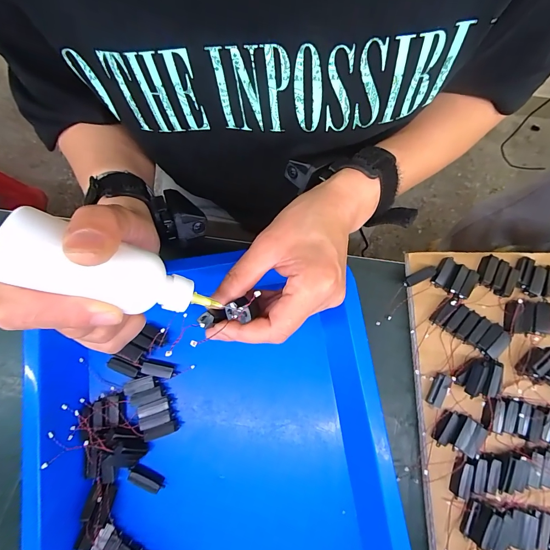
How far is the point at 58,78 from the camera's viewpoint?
250mm

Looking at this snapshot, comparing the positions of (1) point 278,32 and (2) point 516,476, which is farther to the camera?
(2) point 516,476

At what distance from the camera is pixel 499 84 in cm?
26.5

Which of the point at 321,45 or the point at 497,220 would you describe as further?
the point at 497,220

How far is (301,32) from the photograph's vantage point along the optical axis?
192mm

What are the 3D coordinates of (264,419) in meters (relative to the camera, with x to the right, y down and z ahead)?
(-0.010, 0.129, 0.285)

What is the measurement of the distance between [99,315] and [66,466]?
18.8cm

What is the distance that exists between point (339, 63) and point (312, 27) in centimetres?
2.7

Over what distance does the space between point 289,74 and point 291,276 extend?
13.7cm

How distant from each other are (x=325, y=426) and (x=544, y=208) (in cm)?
60.5

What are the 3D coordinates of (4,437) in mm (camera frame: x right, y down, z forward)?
(-239, 143, 281)

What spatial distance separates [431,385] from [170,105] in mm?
318

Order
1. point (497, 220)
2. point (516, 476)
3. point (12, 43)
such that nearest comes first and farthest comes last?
point (12, 43)
point (516, 476)
point (497, 220)

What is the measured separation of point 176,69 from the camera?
22.1 cm

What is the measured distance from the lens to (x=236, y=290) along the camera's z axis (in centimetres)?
21.6

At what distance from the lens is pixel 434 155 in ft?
0.93

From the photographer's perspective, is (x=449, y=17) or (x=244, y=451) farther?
(x=244, y=451)

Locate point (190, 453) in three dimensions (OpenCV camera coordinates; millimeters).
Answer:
(-74, 155, 278)

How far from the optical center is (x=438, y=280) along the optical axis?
0.980 ft

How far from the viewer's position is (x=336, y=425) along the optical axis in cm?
28.5

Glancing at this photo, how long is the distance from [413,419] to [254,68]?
12.46 inches

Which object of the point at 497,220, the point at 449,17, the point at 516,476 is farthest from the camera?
the point at 497,220

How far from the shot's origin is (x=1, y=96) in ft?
3.82
